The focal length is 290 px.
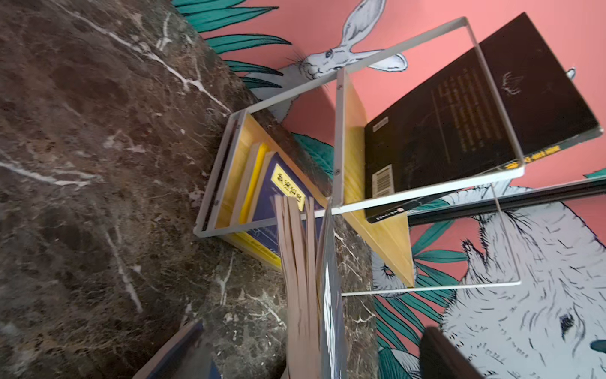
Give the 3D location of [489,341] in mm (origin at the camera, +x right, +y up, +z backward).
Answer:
(504, -381, -777)

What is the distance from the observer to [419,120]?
0.327m

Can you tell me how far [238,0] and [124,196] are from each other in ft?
1.014

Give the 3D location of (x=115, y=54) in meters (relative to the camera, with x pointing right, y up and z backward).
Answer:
(-0.217, 0.146, -0.335)

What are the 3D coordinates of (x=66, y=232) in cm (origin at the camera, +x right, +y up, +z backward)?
(-21.1, -3.5, -26.6)

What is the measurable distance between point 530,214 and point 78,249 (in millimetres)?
1054

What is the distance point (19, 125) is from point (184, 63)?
219mm

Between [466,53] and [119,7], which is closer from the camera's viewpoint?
[466,53]

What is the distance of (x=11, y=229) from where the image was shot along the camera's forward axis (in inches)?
9.30

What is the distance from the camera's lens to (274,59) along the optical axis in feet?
1.684

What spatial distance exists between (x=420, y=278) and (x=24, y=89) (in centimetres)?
98.5

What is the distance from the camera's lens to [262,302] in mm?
469

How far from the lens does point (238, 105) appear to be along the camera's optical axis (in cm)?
50.9

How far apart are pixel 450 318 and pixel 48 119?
971 mm

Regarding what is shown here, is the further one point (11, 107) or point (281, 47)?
point (281, 47)

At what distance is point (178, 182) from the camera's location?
1.232 ft

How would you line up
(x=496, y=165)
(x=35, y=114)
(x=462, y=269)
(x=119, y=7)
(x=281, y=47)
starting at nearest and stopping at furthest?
(x=496, y=165) → (x=35, y=114) → (x=119, y=7) → (x=281, y=47) → (x=462, y=269)

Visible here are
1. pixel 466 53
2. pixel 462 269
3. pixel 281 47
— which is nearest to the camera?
pixel 466 53

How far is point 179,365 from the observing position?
0.256ft

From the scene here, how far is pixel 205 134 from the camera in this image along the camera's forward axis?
43.3 centimetres

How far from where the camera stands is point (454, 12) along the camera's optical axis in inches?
17.10

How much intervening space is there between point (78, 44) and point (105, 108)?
65 mm

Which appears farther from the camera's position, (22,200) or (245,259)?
(245,259)
